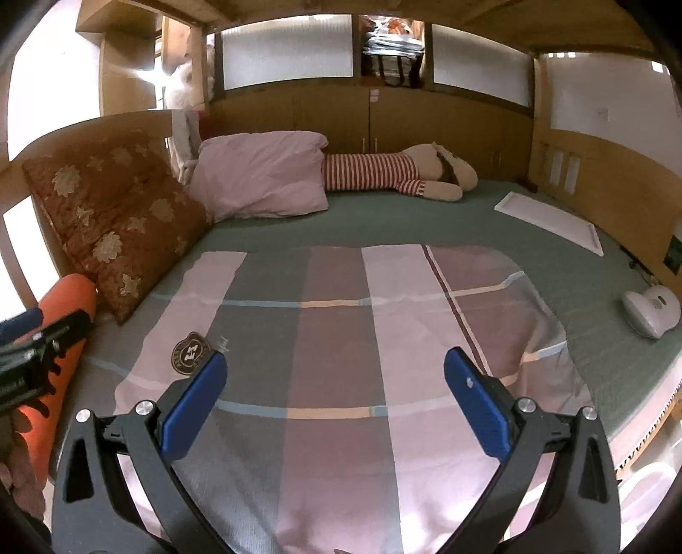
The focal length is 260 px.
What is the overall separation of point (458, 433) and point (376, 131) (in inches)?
51.75

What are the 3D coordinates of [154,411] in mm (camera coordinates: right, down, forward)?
(-59, 43, 61)

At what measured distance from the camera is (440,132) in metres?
1.170

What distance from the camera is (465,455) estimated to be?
0.221 m

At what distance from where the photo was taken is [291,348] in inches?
14.73

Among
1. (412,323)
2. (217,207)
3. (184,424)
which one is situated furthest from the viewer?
(217,207)

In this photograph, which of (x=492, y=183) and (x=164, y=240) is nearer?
(x=164, y=240)

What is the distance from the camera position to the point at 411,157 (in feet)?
3.225

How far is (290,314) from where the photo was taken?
435mm

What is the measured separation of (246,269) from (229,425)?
357mm

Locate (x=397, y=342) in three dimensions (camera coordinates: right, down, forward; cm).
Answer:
(8.8, 9.8, 37.6)

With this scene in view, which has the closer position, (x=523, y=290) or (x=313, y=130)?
(x=523, y=290)

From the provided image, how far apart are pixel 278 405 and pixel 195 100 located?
1.427 m

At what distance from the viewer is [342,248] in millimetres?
619

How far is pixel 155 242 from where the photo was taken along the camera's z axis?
0.487m

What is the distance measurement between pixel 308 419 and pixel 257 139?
0.990m

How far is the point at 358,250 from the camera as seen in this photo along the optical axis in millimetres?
603

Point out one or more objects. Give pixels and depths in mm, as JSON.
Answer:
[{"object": "bed", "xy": [426, 222], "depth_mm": 745}, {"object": "striped blanket", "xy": [341, 341], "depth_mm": 383}]
